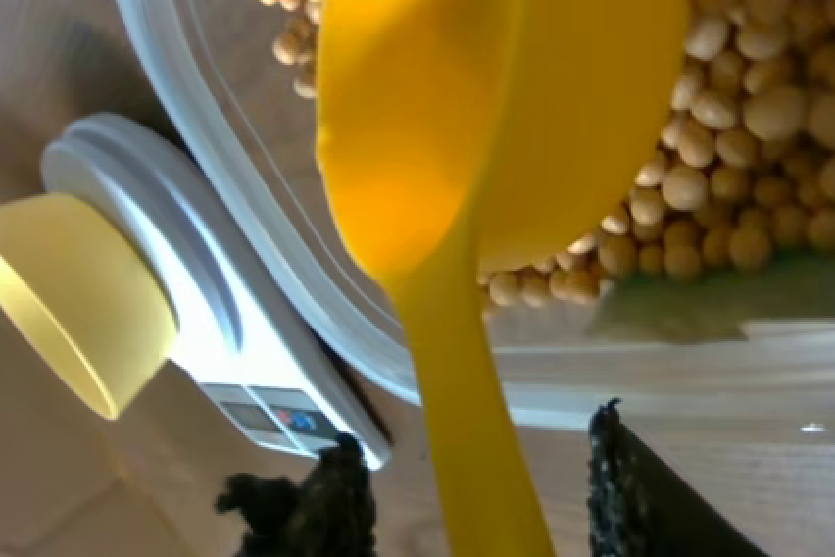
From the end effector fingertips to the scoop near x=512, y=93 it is 2.3 inches.
